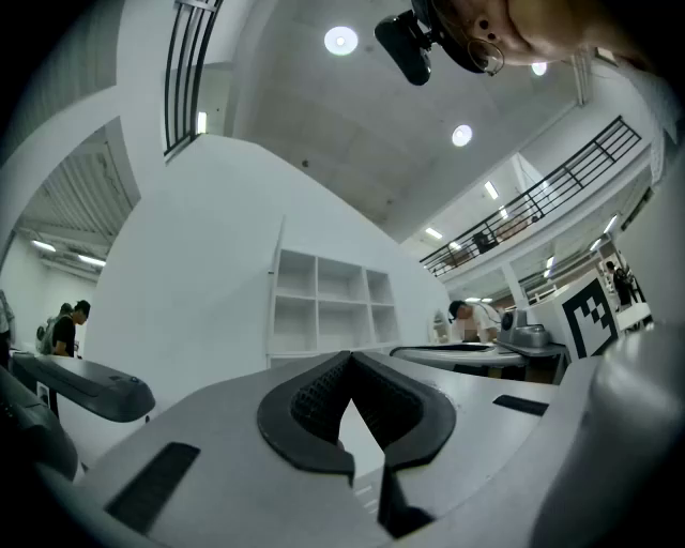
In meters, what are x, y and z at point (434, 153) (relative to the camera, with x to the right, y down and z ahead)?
(2.780, -3.735, 4.010)

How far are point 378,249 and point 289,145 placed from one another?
3977 millimetres

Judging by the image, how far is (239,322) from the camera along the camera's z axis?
2.963 ft

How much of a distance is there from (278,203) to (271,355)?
1.37 metres

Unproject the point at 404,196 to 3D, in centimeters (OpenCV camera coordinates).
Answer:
(208.4, -270.4, 523.5)

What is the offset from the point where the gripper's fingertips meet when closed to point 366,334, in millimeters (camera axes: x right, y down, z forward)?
(146, 394, 1006)

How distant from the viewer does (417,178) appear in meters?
4.70

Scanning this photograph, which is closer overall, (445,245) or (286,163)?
(286,163)

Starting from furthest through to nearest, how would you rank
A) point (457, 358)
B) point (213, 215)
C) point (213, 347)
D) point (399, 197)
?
point (399, 197) > point (213, 215) > point (213, 347) > point (457, 358)

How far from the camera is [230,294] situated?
94.0 cm

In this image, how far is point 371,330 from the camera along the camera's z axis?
1.09 metres

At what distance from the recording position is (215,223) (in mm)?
1057

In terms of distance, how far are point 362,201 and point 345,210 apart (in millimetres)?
3742

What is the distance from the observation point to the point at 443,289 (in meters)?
2.45

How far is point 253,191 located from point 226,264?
0.84 meters

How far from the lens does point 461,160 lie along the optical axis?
378.2 centimetres

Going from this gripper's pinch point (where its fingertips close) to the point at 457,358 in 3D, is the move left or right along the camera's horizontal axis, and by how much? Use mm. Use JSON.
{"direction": "right", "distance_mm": 71}

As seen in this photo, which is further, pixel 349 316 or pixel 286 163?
pixel 286 163

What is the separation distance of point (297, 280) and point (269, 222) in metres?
0.61

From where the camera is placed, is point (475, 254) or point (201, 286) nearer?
point (201, 286)

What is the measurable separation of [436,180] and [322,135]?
3731 mm

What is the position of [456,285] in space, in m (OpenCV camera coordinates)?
(3.059, 0.350, 3.931)

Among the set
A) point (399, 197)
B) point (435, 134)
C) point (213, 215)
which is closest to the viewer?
point (213, 215)

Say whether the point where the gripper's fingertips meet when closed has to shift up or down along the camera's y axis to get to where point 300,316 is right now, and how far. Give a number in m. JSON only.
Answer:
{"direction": "down", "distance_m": 0.247}

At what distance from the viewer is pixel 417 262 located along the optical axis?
2348 millimetres

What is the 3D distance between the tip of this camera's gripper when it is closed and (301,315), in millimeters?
1036

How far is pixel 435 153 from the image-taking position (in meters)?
4.00
